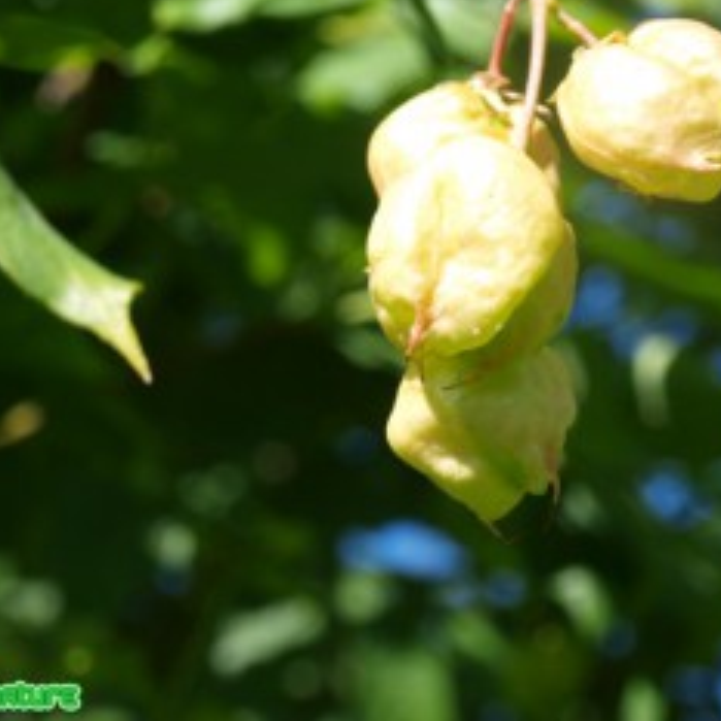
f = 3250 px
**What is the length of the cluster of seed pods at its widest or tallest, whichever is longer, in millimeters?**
~64 millimetres.

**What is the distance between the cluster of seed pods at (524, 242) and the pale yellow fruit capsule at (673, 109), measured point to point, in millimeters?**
~29 millimetres.

